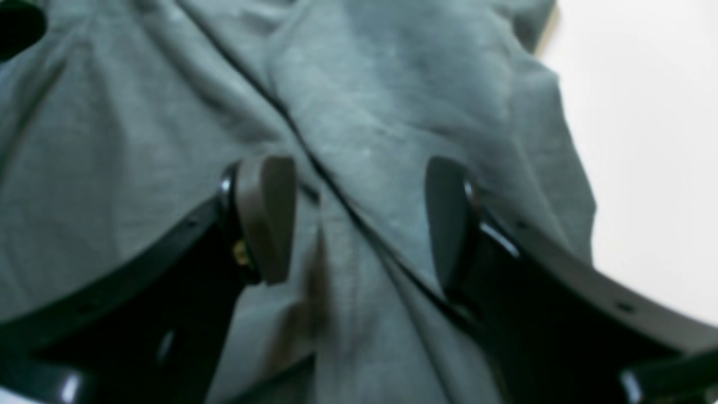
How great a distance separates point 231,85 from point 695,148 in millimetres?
236

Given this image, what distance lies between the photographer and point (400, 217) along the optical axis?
0.136 m

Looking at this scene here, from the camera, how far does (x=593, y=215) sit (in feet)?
0.470

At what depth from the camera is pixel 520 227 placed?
7.6cm

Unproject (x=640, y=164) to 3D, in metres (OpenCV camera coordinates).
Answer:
(0.140, -0.019, 0.151)

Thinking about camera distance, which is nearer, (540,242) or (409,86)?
(540,242)

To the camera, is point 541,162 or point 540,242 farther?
point 541,162

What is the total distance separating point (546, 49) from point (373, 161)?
0.403 feet

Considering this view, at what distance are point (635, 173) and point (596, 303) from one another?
139 millimetres

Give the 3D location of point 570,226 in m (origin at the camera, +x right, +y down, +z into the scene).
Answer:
(0.091, 0.011, 0.132)

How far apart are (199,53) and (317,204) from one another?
0.363 feet

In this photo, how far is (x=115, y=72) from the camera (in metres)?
0.171

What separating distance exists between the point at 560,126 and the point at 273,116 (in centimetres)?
13.8

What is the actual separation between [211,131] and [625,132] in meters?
0.213

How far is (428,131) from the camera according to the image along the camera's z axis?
146mm

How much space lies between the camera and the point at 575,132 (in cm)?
15.3

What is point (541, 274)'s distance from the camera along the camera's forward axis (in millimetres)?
64

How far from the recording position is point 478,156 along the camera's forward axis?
13.7 cm

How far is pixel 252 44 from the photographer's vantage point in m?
0.169

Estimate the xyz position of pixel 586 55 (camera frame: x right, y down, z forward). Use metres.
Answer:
(0.126, -0.081, 0.169)

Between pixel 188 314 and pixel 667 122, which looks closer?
pixel 188 314
